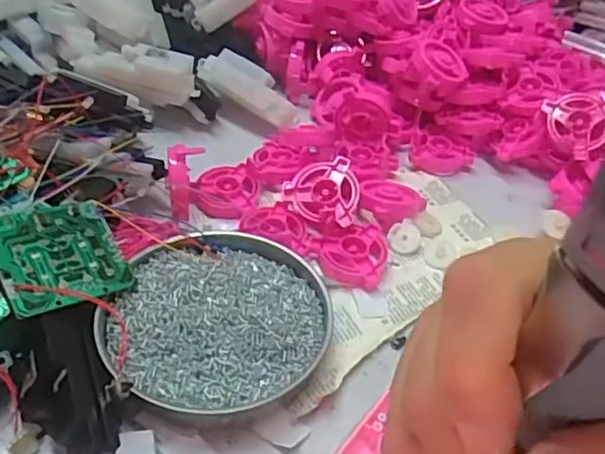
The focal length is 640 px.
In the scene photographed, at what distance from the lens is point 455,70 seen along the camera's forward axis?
1.757 ft

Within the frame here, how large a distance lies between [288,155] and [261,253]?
11.2 centimetres

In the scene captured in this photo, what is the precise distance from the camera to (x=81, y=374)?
1.101 feet

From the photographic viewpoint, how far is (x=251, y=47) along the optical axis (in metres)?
0.62

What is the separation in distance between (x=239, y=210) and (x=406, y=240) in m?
0.12

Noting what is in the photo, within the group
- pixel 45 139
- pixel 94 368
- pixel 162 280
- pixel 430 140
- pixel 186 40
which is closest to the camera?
pixel 94 368

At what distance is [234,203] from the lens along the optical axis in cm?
47.2

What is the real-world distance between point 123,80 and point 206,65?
78mm

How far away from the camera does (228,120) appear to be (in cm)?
57.1

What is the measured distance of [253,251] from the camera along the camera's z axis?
0.43 m

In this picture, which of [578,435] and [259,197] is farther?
[259,197]

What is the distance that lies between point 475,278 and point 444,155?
40.1cm

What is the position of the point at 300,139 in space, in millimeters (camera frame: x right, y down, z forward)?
(-2, -71, 512)

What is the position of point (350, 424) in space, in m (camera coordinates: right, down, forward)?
(0.027, 0.111, 0.360)

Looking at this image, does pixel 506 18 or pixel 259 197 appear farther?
pixel 506 18

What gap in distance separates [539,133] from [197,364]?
33.5 centimetres

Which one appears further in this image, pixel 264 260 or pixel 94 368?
pixel 264 260

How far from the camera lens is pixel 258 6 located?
599 mm

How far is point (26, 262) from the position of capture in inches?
14.24

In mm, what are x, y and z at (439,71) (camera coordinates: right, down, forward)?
(113, -129, 524)

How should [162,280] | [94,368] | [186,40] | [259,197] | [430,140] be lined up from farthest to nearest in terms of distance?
[186,40], [430,140], [259,197], [162,280], [94,368]

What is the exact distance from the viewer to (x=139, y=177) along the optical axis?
451mm

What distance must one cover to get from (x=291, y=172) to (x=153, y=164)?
0.11 meters
